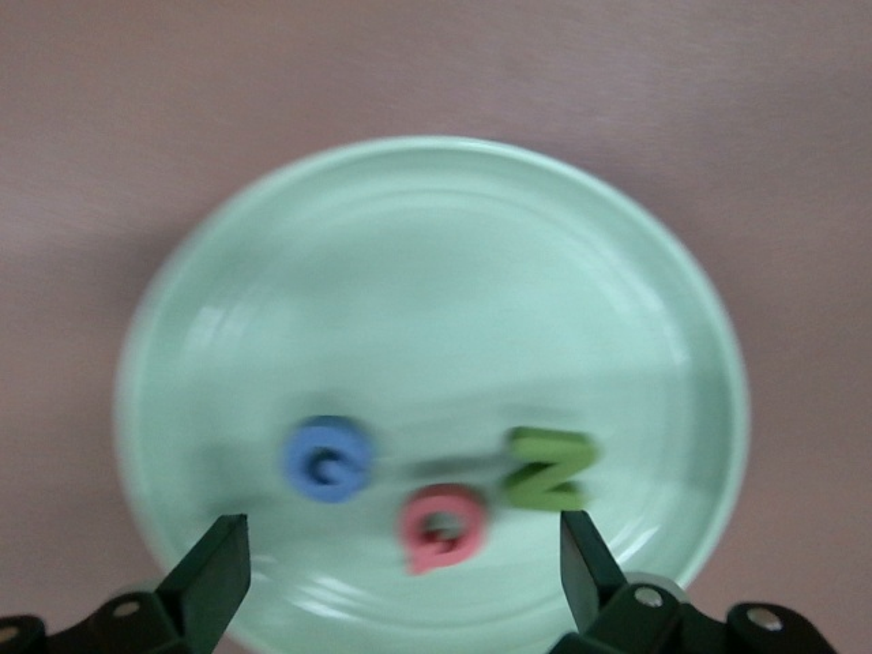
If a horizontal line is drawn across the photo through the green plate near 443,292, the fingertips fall below it.
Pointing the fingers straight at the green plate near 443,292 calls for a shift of 0.012 meters to the right and 0.070 meters up.
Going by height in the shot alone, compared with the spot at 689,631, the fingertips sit higher.
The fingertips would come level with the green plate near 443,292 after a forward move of 0.021 meters.
